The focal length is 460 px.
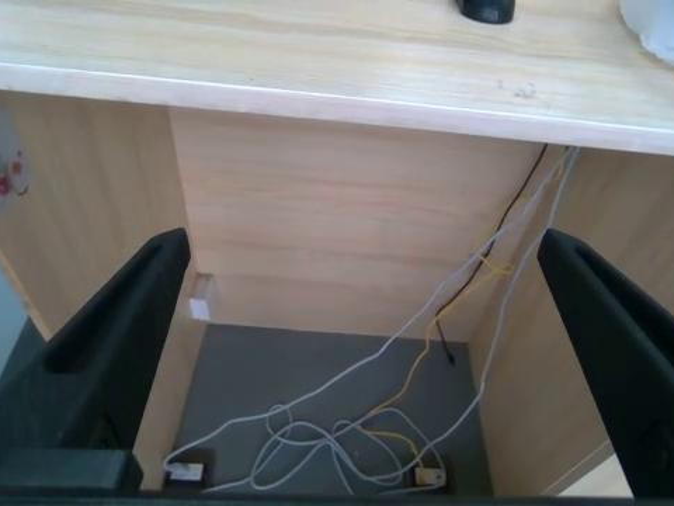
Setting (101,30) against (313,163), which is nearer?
(101,30)

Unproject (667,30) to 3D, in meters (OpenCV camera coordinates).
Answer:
(0.274, -0.184, 0.396)

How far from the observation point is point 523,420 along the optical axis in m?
0.983

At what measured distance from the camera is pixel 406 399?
3.981 ft

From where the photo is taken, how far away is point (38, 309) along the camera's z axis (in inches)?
20.12

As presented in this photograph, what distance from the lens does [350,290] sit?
1.199m

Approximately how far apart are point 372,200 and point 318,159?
0.150 m

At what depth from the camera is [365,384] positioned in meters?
1.234

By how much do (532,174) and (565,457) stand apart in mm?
524

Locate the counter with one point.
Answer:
(236, 56)

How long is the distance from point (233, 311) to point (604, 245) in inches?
35.18

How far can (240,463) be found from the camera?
3.576 ft

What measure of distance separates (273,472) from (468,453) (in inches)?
18.51

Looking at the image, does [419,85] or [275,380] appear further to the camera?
[275,380]

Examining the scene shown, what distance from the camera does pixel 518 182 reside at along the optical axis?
3.103ft

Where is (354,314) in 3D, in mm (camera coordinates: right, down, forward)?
(49, 166, 1274)

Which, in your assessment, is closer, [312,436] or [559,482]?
[559,482]

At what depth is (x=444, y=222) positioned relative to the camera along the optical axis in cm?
102.7
